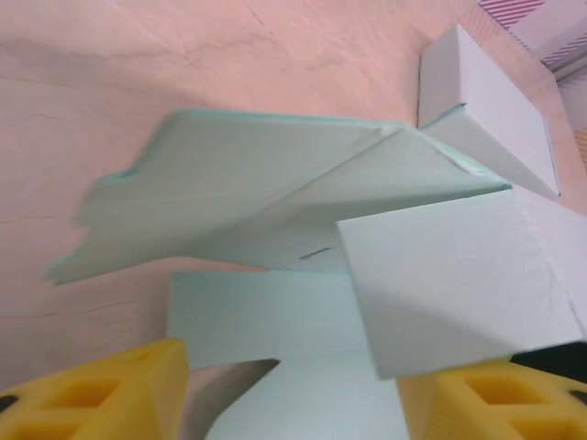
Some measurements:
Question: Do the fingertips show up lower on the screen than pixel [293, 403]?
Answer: No.

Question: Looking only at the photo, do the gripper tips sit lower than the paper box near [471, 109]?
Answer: Yes.

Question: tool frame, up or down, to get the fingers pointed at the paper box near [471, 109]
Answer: Go up.

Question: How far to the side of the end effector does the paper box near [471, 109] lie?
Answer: Best guess: 14.0 centimeters to the right.

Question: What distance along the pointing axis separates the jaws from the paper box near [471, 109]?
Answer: I'd say 21.5 centimeters.

